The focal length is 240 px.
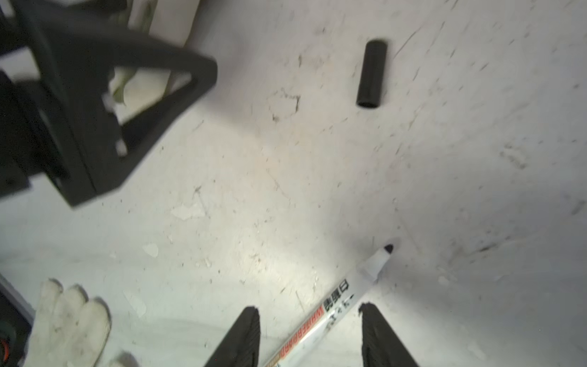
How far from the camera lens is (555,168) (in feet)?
0.361

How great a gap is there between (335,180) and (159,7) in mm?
182

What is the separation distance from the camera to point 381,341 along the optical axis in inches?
2.76

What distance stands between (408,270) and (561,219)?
7.6 centimetres

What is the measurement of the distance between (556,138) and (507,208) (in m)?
0.039

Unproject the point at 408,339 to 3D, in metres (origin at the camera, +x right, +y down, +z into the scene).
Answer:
(0.066, 0.084, 0.132)

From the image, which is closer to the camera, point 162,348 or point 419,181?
point 419,181

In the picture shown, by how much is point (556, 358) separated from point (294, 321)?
136 mm

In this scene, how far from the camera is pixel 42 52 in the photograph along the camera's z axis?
7.1 cm

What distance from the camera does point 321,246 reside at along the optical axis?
0.499ft

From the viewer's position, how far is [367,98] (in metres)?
0.133

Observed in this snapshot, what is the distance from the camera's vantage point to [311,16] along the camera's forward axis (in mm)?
159

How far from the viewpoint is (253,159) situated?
0.172 m

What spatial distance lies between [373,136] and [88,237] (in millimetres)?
266

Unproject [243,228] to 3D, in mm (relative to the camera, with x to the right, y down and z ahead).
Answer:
(-35, 30, 173)

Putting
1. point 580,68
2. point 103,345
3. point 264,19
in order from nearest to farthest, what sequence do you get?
point 580,68 < point 264,19 < point 103,345

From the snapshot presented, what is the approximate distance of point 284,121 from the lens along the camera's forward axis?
0.164 metres

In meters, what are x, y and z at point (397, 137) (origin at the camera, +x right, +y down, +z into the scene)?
(0.062, -0.026, 0.137)

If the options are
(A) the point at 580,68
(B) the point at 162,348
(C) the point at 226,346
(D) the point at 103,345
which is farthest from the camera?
(D) the point at 103,345

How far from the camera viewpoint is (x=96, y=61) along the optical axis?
0.080 meters

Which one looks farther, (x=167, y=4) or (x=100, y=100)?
(x=167, y=4)

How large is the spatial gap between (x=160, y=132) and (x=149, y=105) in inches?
0.55

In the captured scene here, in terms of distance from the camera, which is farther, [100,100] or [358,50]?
[358,50]
